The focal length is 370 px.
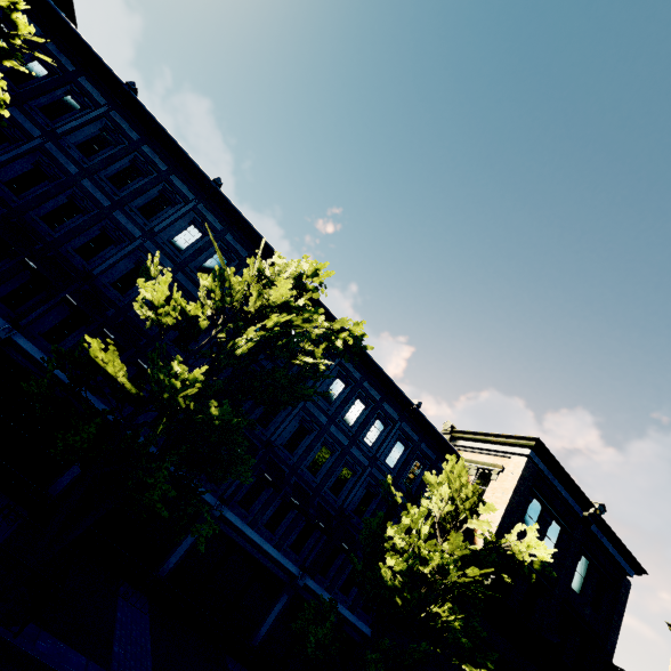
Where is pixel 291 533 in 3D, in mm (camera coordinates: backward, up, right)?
(-16185, -8864, -1965)

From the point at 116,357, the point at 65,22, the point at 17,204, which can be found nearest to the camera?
the point at 116,357

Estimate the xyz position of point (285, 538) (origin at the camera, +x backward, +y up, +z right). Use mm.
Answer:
(-16038, -8990, -2201)

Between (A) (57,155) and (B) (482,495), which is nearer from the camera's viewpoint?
(A) (57,155)

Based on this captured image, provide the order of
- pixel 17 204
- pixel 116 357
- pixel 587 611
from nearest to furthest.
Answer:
pixel 116 357 < pixel 17 204 < pixel 587 611

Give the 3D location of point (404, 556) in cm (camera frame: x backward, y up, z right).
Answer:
(-1094, -665, 207)

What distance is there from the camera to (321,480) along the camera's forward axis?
1729 cm

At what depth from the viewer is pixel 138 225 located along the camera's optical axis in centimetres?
1522

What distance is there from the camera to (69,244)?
14078mm

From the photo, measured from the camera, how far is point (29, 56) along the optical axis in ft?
47.4

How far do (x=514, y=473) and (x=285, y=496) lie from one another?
11.1 meters

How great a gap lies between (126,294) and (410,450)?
15.9 metres

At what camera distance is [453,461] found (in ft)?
43.7

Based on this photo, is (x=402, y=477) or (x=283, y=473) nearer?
(x=283, y=473)

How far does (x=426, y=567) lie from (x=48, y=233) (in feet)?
59.1

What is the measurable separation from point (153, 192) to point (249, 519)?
1485 centimetres

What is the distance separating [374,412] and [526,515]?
8.75 meters

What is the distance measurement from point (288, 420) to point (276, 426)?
1.91 ft

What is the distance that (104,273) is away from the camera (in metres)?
14.5

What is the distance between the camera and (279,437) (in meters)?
16.8

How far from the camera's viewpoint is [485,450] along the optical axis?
20.5m

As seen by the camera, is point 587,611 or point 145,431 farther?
point 587,611

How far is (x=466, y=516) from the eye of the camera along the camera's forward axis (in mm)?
12498
